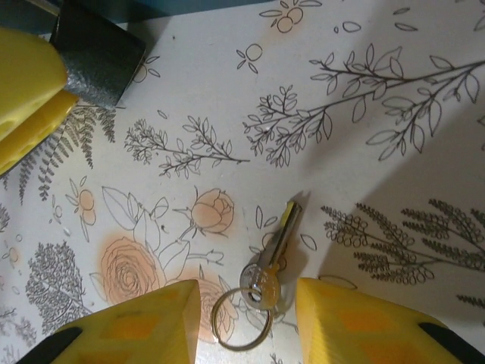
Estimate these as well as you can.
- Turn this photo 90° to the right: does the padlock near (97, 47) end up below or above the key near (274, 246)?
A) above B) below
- A
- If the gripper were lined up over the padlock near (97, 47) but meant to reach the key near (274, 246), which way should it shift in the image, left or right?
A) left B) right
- B
